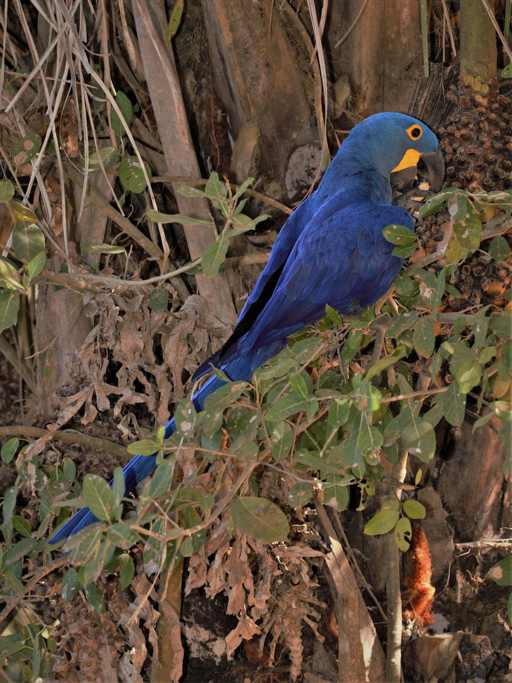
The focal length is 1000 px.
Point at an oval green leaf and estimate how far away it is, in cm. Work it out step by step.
Position in the image: (260, 519)
Endpoints: (231, 503), (287, 534)
Size in pixels = sqrt((287 - 231)**2 + (534 - 503)**2) = 64 px
Actual size ~ 9.6 cm
Depth = focal length * actual size / size in pixels = 1000 * 9.6 / 64 = 150.0 cm
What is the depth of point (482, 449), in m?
1.837
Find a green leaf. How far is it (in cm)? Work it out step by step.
Position in the image: (177, 219)
Endpoints: (146, 214), (214, 225)
Size in pixels = sqrt((214 - 146)**2 + (225 - 214)**2) = 69 px
Actual size ~ 10.4 cm
Depth = focal length * actual size / size in pixels = 1000 * 10.4 / 69 = 150.7 cm
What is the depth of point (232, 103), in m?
2.016
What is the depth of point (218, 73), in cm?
202.1
